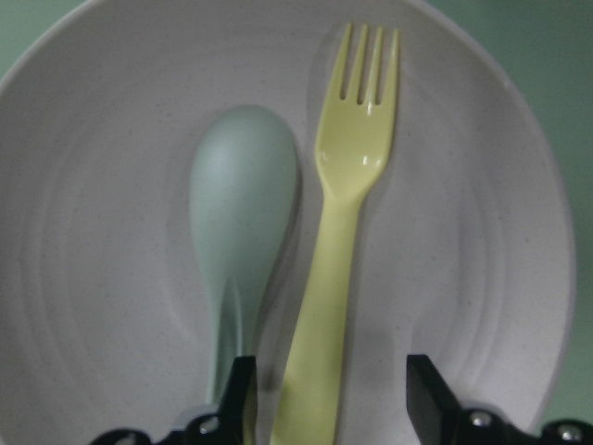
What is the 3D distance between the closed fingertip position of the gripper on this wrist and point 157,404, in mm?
66

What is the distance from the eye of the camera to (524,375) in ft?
0.45

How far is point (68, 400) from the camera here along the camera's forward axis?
15.6 centimetres

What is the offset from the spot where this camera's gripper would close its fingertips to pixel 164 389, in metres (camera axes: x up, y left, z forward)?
(-0.004, 0.062, 0.001)

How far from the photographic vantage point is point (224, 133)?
0.485 feet

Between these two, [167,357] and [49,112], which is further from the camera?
[167,357]

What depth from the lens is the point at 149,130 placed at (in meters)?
0.15

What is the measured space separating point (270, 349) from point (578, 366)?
4.53 inches

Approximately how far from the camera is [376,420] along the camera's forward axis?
0.526 feet

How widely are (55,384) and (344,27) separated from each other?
0.522 feet

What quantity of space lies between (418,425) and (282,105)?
0.12 m

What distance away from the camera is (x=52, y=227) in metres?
0.15

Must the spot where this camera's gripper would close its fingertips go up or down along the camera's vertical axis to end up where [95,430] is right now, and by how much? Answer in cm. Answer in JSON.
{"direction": "down", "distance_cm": 1.9}

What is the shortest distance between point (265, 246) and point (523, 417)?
9.9 centimetres

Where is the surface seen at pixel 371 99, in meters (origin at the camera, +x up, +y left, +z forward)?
(0.042, -0.025, 0.146)

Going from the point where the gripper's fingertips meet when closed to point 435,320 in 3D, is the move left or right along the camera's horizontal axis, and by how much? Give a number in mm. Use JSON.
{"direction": "right", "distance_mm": 37}

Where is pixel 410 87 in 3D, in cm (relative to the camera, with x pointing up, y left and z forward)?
(4.6, -3.8, 14.5)

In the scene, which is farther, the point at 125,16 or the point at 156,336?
the point at 156,336

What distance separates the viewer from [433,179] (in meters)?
0.15

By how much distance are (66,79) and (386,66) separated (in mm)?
104

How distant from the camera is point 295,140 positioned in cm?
15.3

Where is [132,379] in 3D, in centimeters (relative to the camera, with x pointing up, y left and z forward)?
(-5.8, 6.1, 16.0)

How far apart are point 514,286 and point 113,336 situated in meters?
0.14

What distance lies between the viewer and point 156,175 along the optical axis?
15.3 centimetres
